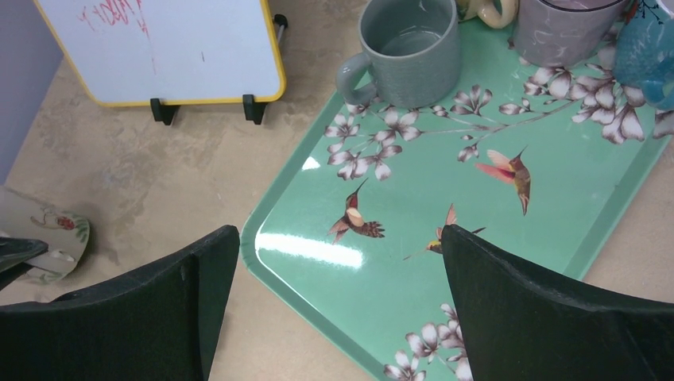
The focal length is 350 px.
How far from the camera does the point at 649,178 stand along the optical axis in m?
0.310

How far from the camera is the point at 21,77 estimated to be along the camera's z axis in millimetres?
579

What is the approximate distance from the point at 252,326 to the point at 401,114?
291 mm

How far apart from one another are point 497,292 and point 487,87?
1.075ft

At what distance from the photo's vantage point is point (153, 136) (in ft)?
1.629

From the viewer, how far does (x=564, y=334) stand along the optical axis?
0.067 metres

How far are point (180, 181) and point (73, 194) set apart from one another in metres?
0.196

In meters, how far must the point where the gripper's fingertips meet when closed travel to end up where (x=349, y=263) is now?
0.225

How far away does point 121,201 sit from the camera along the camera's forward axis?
48.5 centimetres

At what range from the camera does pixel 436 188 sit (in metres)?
0.358

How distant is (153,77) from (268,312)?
0.336m

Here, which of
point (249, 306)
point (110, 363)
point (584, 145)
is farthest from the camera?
point (249, 306)

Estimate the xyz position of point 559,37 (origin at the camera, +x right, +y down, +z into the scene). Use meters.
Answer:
(0.193, -0.142, 0.306)

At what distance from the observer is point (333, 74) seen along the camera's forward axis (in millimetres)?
434

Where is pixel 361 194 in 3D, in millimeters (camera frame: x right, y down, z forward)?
(19, -2, 381)

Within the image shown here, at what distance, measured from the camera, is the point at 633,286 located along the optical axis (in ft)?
0.967

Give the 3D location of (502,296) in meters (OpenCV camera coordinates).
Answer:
(0.043, 0.027, 0.093)

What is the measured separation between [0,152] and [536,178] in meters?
0.800

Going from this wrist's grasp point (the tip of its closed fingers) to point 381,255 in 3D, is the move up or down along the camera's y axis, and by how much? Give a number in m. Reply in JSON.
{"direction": "down", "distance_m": 0.047}

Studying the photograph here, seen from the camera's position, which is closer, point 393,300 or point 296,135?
point 393,300

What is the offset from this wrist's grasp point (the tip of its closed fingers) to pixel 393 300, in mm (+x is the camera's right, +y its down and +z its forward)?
(51, 89, 196)

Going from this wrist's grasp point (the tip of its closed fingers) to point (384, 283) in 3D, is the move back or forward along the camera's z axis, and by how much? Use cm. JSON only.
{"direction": "forward", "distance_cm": 20.2}

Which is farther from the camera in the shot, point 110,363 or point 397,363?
point 397,363

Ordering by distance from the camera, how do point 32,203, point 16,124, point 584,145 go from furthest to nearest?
1. point 16,124
2. point 32,203
3. point 584,145

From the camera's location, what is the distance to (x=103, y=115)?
0.537 metres

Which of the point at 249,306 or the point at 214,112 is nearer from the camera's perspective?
the point at 249,306

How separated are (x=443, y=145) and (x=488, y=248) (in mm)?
271
